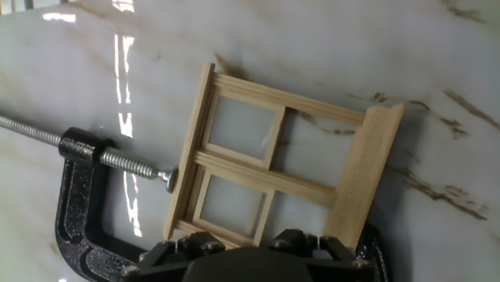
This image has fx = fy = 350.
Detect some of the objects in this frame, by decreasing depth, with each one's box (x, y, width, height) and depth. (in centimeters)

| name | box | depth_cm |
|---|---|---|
| black metal C-clamp | [55, 128, 90, 153] | 32.0 |
| wooden window frame | [163, 63, 242, 185] | 25.0 |

